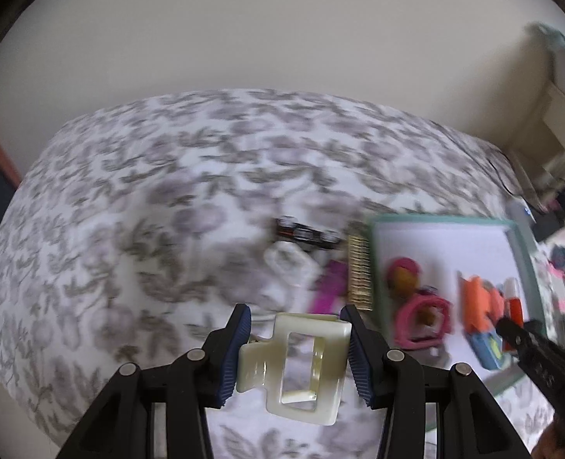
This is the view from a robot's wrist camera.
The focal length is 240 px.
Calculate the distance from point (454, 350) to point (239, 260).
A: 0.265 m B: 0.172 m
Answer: A
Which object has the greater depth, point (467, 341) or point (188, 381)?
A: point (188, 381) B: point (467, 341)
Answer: B
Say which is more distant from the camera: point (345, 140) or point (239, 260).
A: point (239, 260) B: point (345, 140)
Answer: B
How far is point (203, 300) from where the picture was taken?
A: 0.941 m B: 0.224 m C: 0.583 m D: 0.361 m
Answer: B
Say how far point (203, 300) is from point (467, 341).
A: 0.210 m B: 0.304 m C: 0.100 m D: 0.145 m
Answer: B
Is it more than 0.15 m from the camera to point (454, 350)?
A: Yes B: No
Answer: A
